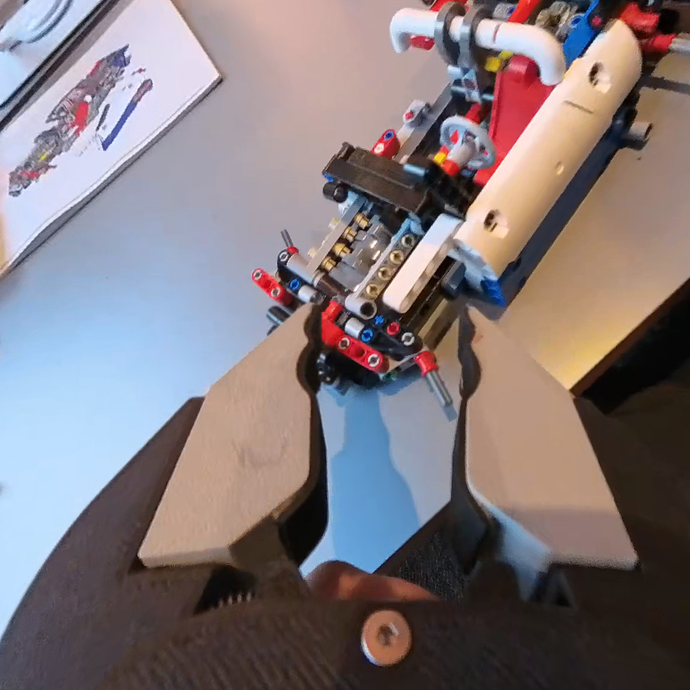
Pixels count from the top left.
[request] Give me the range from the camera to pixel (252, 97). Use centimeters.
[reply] From the lens, pixel (252, 97) is about 30.5 centimeters away.
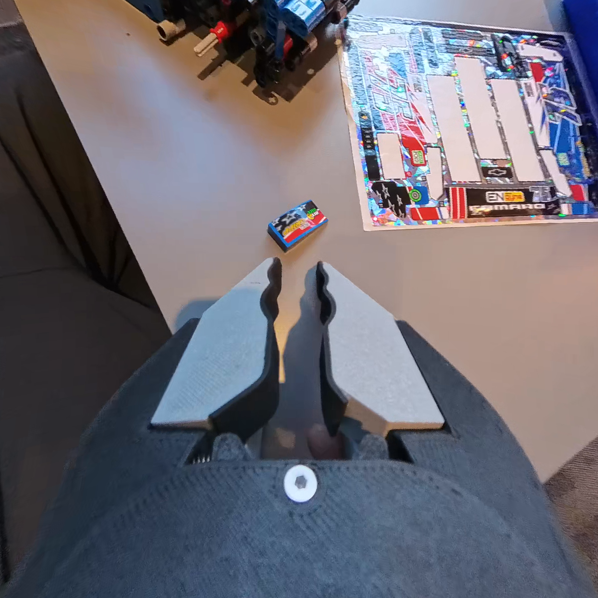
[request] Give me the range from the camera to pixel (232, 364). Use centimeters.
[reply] From the lens, pixel (232, 364) is about 7.8 centimeters away.
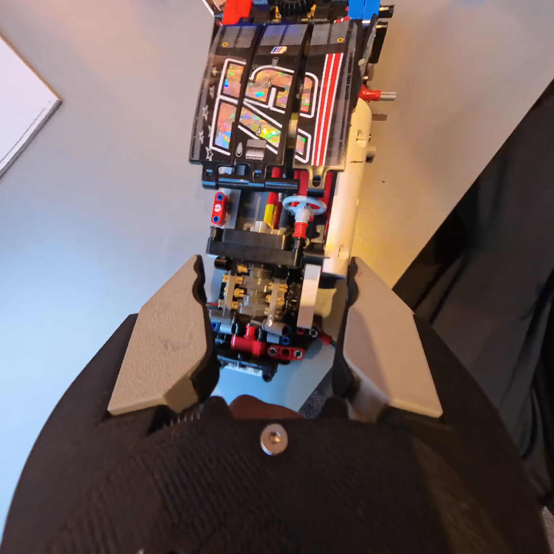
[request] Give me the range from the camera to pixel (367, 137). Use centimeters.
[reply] From the lens, pixel (367, 137) is about 13.3 centimeters away.
